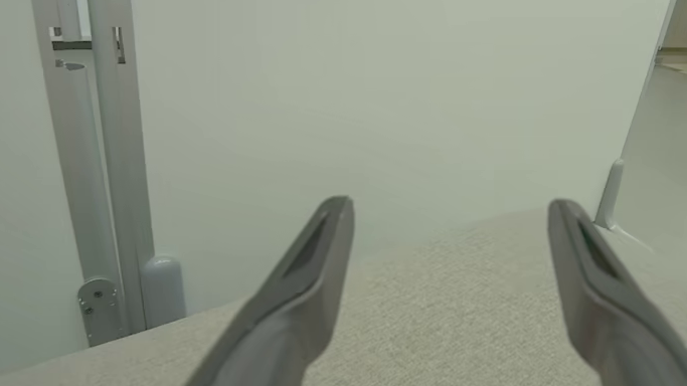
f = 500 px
From the camera, how far is the point at (606, 308)? Tell me briefly.

Around 7.2 centimetres.

Depth of the point at (573, 368) from the viewer? Tell me briefly.

Depth: 29.5 centimetres.

Which of these is closer to the viewer: the point at (507, 333) or the point at (11, 117)? Answer in a sentence.

I'd say the point at (507, 333).

